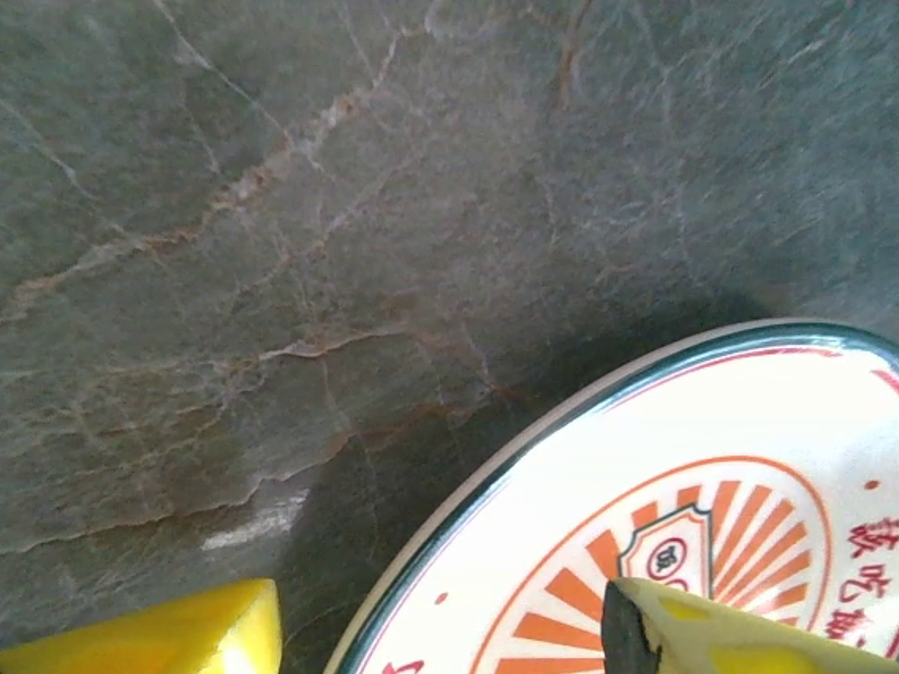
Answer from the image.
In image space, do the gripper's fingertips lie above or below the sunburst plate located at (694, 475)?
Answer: below
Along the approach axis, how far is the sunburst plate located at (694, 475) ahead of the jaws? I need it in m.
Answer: 0.043
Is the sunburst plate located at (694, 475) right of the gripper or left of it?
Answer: right
